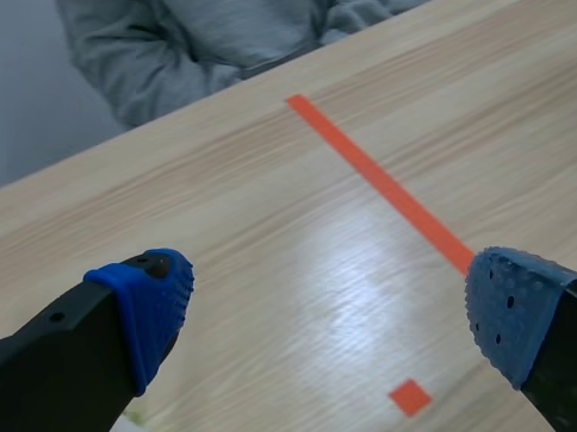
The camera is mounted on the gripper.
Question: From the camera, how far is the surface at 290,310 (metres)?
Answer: The surface at 290,310 sits about 0.347 m away.

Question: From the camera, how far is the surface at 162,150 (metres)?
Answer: The surface at 162,150 sits about 0.490 m away.

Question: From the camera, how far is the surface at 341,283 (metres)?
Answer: The surface at 341,283 sits about 0.357 m away.

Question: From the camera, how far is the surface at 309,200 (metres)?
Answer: The surface at 309,200 sits about 0.418 m away.

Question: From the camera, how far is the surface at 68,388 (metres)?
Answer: The surface at 68,388 sits about 0.079 m away.

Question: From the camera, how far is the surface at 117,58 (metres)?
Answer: The surface at 117,58 sits about 0.631 m away.

